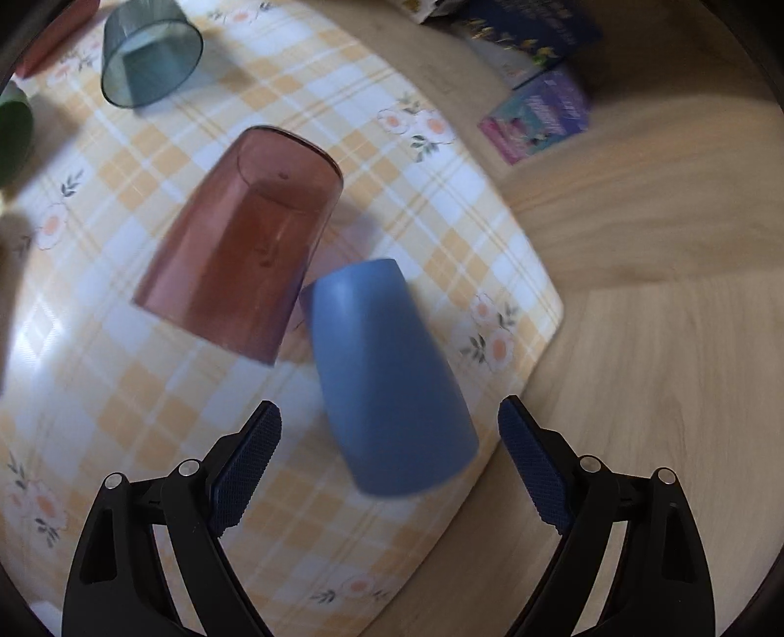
In pixel coordinates where y counts downward from the top row, which of the blue cup near (387, 378) or the translucent brown cup near (240, 245) has the larger y value?
the blue cup

Plotting raw top-origin pixel (x, y) centers on a standard y-up chart, which point sits nearer the chart's bottom, the blue cup near (387, 378) or the translucent brown cup near (240, 245)?
the translucent brown cup

Suppose a calibration error shifted a marker from the translucent brown cup near (240, 245) to the blue cup near (387, 378). In which direction is the shift, left or right?
right

Which would survive longer if the image were gradually cropped from the left: the translucent brown cup near (240, 245) or the blue cup near (387, 378)?
the blue cup

